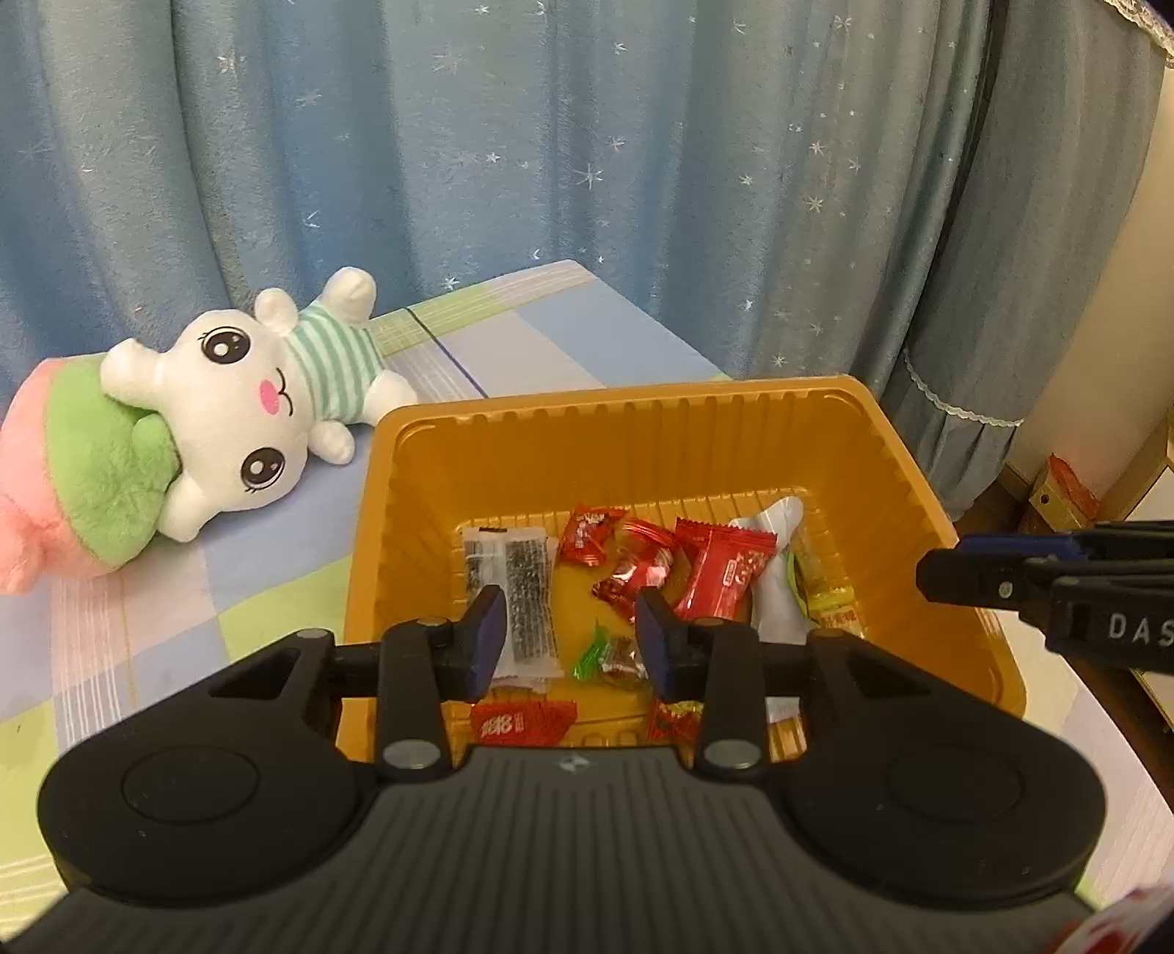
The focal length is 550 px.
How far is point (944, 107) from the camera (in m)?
0.69
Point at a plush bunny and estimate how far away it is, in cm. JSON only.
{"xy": [246, 395], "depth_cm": 26.6}
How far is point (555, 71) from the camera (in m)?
0.49
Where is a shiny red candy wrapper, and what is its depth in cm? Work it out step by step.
Position in the image: (646, 558)
Edges: (617, 611), (656, 526)
Apparent size = √((656 - 617)² + (611 - 526)²) = 94 px
Physical size ≈ 4.8 cm
Depth = focal length · physical size / apparent size = 550 · 4.8 / 94 = 28.1 cm
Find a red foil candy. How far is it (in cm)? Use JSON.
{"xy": [588, 528], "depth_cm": 28.3}
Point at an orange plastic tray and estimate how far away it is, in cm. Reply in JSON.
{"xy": [715, 452], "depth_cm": 30.0}
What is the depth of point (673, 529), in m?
0.30
